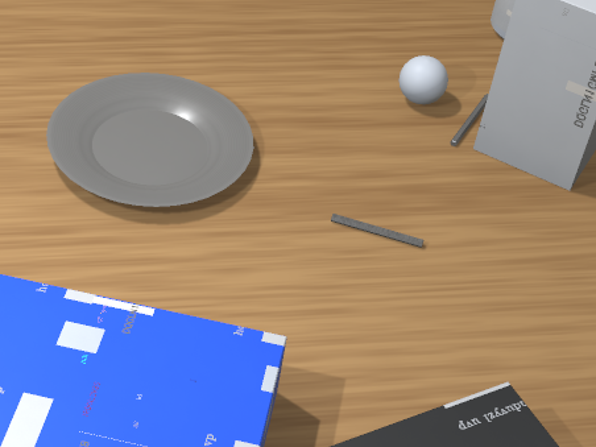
1. what depth is the box @ (x=561, y=67) at
Roughly is fine. Don't use digits.
One hundred four centimetres
2. what depth is the surface at (x=512, y=164) at
Roughly is fine. Don't use digits.
One hundred eleven centimetres
3. what depth is the surface at (x=567, y=201) at
Roughly is fine. Don't use digits.
One hundred nine centimetres
